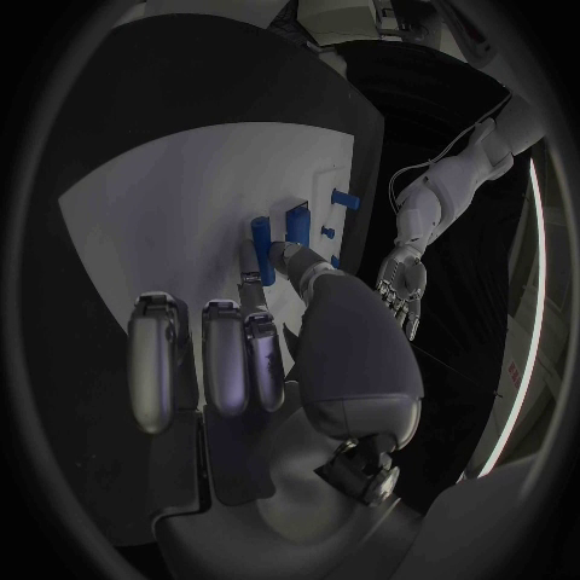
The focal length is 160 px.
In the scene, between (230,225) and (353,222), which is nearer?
(230,225)

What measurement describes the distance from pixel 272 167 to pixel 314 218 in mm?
97

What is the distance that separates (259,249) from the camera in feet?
0.44

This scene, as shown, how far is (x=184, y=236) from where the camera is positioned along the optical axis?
0.310 feet

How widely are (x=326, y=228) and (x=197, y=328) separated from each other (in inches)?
7.97

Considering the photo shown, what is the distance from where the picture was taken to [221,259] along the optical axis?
0.12 m

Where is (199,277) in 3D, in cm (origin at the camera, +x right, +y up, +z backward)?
(-6.5, 0.7, -11.4)

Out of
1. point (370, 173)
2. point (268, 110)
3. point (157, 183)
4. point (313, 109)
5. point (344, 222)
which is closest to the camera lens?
point (157, 183)

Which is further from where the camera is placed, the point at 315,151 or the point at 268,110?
the point at 315,151

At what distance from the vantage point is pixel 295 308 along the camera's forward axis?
267 mm

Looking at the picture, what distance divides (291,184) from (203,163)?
97 mm

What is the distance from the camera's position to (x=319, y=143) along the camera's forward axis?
17.3 centimetres

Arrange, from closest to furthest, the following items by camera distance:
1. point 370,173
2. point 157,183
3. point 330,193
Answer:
point 157,183 → point 330,193 → point 370,173

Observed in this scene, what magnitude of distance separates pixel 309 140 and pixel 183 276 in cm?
17.5

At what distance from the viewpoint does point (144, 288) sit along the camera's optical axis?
0.08 meters

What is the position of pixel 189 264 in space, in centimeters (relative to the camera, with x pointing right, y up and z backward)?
(-6.8, 1.4, -10.4)

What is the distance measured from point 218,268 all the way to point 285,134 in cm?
12.0

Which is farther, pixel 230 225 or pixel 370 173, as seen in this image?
pixel 370 173

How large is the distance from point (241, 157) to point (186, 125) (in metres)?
0.05

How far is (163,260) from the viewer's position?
88 mm

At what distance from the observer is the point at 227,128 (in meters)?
0.09

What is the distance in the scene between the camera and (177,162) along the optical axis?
2.92 inches

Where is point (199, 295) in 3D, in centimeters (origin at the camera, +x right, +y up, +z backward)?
(-6.7, -0.4, -11.8)
